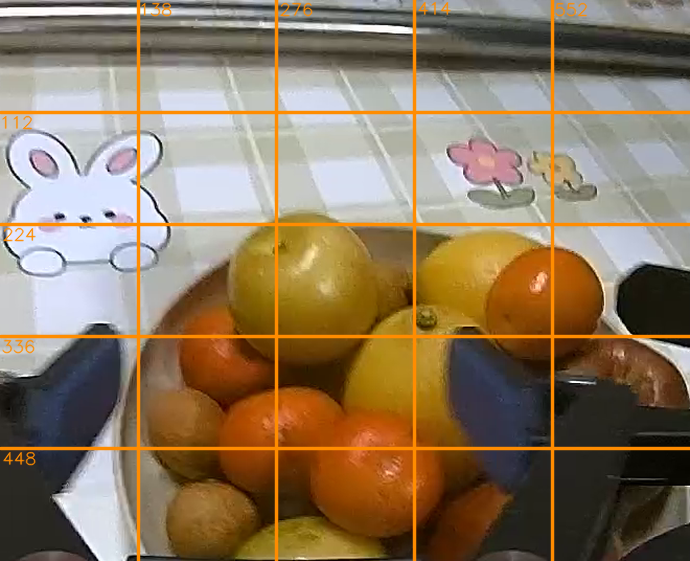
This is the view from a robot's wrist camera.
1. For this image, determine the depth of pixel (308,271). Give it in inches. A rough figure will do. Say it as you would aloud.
nine inches
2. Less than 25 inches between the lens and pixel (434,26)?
yes
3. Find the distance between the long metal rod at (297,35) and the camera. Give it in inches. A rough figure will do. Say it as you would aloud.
seventeen inches
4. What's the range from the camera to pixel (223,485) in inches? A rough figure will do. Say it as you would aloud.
nine inches
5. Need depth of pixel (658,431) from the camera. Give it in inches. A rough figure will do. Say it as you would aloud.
four inches
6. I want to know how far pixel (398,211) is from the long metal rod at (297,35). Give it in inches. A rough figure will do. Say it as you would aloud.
five inches
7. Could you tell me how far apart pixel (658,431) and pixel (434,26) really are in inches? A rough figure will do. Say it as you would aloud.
fifteen inches
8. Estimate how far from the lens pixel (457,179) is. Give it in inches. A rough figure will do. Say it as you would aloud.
fifteen inches
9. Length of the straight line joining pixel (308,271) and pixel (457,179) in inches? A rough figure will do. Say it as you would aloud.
seven inches
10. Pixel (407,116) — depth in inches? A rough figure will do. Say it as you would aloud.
sixteen inches
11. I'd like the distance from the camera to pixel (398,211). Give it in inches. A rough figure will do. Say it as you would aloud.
fourteen inches
